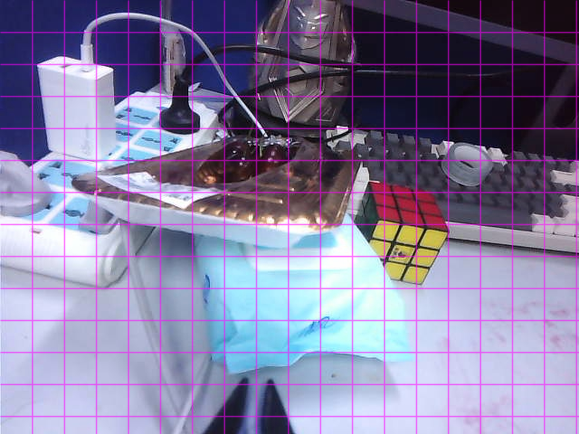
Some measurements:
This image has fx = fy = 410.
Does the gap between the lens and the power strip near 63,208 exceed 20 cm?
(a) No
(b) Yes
(b) Yes
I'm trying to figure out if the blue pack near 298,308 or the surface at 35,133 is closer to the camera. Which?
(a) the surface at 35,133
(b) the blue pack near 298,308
(b) the blue pack near 298,308
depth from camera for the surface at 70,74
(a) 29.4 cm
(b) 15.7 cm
(a) 29.4 cm
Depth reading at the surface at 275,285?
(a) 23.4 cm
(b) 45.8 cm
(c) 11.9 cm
(a) 23.4 cm
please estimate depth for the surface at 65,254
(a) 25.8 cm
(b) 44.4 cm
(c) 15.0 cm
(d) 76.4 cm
(a) 25.8 cm
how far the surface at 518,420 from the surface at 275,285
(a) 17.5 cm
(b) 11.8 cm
(a) 17.5 cm
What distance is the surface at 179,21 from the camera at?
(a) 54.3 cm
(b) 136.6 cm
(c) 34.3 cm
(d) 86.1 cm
(a) 54.3 cm
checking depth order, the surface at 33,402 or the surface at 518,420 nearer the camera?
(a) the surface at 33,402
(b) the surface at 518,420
(a) the surface at 33,402
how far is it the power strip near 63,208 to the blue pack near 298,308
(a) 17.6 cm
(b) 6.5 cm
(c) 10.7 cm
(a) 17.6 cm
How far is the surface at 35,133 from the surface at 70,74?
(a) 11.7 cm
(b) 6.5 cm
(b) 6.5 cm
